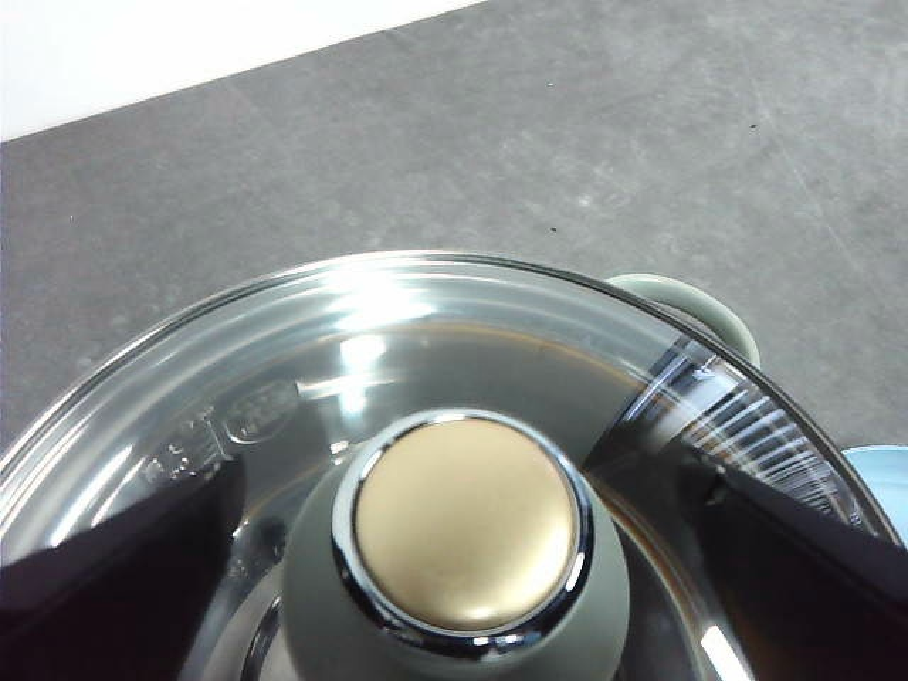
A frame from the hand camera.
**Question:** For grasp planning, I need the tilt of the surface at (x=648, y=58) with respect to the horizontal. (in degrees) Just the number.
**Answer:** 0

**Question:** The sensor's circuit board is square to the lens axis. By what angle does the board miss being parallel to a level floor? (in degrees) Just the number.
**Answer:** 38

